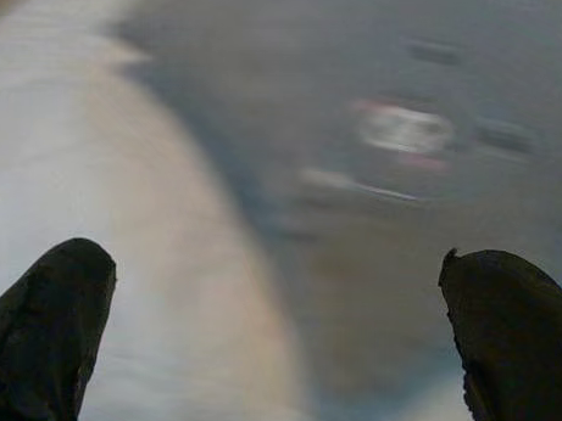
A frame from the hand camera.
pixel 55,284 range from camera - 8 centimetres.
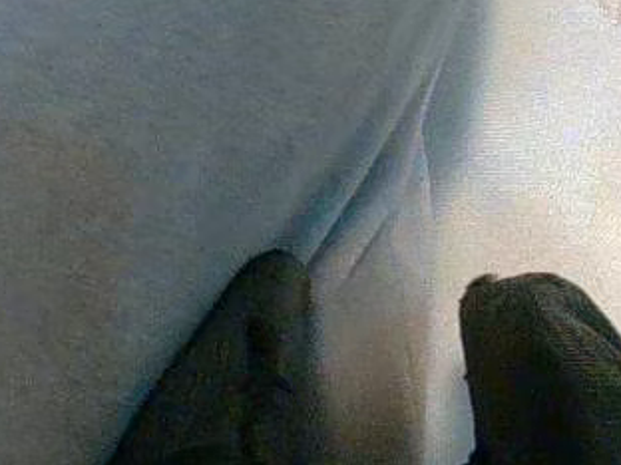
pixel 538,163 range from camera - 15 centimetres.
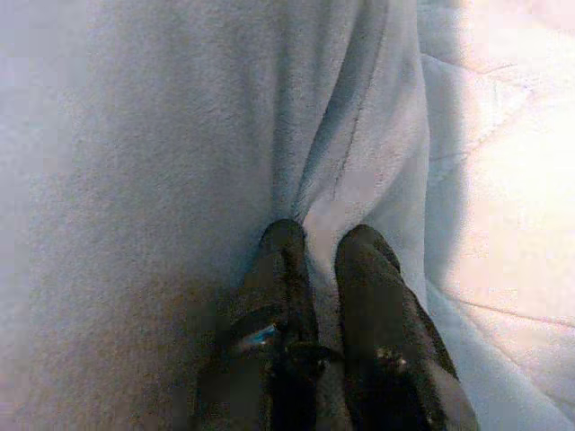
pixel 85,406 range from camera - 6 centimetres.
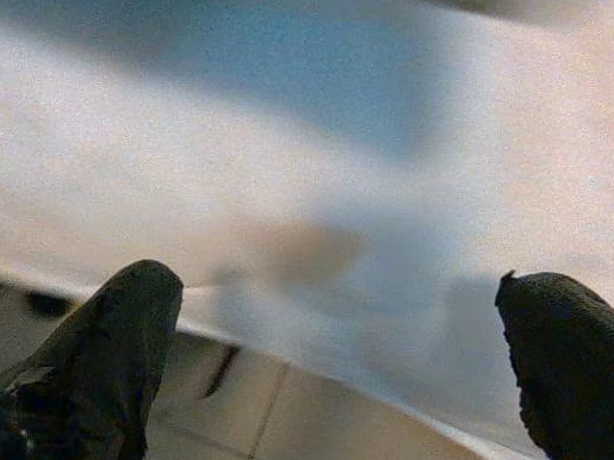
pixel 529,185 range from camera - 12 centimetres.
